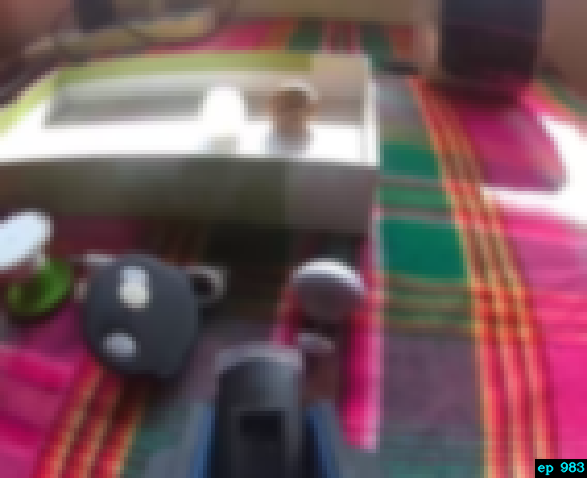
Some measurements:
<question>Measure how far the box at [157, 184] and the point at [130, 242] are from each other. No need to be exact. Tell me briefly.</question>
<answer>Around 1 inch.</answer>
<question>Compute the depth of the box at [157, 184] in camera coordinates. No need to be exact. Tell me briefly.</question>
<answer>Around 7 inches.</answer>
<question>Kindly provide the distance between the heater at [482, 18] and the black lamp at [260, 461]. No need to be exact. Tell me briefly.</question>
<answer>Estimated: 13 inches.</answer>
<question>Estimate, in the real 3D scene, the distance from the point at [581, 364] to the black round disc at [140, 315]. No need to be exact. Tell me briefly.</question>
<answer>Somewhere around 7 inches.</answer>
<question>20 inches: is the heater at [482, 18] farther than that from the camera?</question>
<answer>Nope</answer>
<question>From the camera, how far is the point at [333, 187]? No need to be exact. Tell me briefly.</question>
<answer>7 inches.</answer>
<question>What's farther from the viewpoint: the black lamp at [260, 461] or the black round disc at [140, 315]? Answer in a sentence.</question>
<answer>I think the black round disc.</answer>
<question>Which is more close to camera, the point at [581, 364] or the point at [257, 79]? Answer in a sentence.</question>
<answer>The point at [581, 364] is closest.</answer>
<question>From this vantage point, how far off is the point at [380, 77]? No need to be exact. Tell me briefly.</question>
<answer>Somewhere near 14 inches.</answer>
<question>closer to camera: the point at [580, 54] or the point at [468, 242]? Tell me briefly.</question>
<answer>Looks like the point at [468, 242].</answer>
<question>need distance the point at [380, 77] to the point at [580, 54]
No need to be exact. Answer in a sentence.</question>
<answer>I'd say 16 inches.</answer>
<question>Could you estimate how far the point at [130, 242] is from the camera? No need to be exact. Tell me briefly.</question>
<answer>About 7 inches from the camera.</answer>
